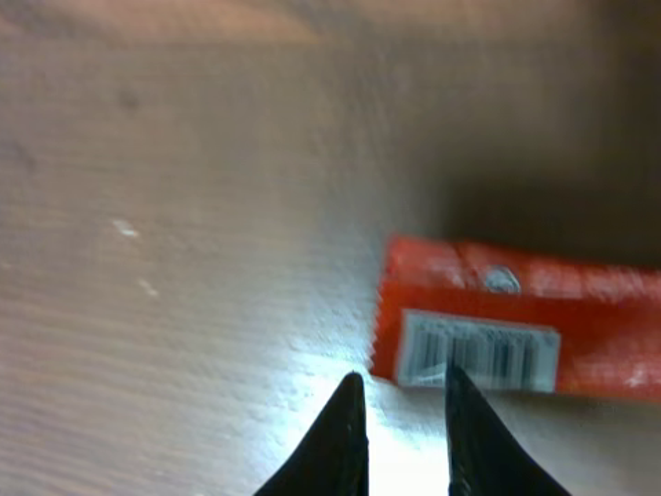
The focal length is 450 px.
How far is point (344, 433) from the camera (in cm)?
6.9
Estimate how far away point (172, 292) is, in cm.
12.3
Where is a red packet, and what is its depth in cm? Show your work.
Location: (550, 324)
Endpoints: (604, 396), (615, 267)
Size in pixels = √((615 − 604)² + (396 − 267)²) = 129 px
True size ≈ 2.7 cm
Depth = focal length × true size / size in pixels = 450 × 2.7 / 129 = 9.4 cm
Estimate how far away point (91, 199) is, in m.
0.126
